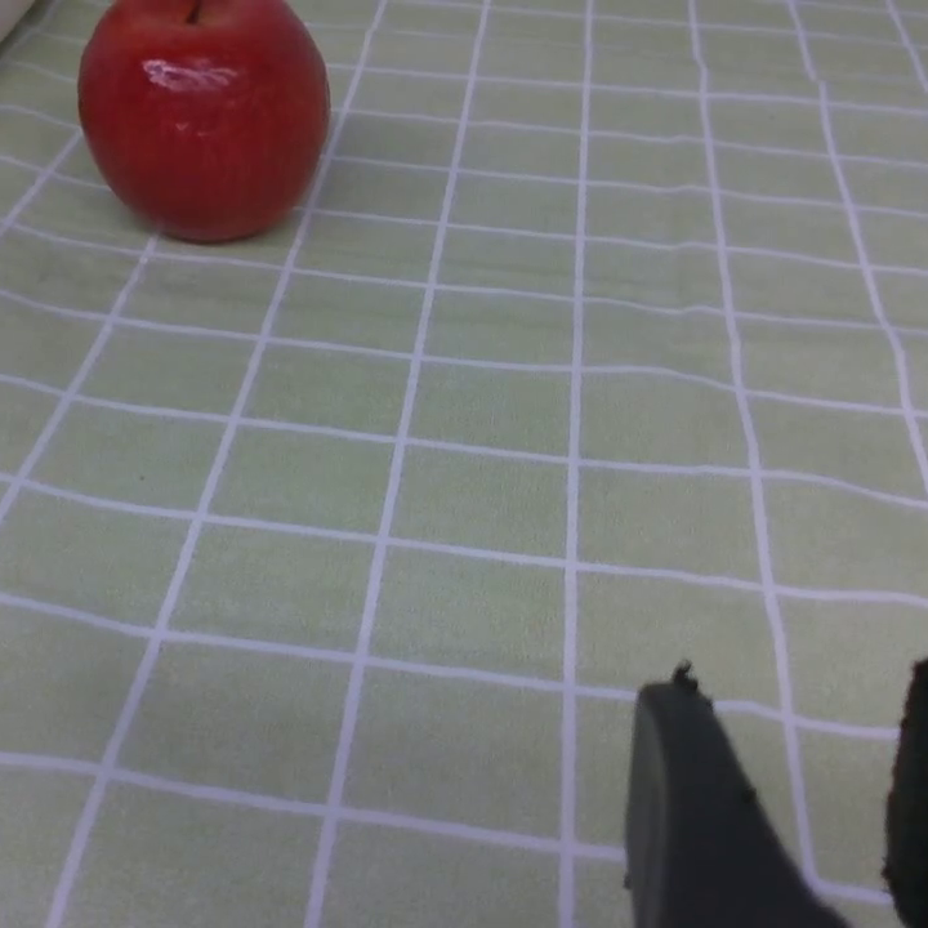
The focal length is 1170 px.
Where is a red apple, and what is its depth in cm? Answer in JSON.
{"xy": [200, 75], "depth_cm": 35.0}
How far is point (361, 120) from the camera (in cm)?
46.5
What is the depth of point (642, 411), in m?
0.334
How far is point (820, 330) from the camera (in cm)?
36.3
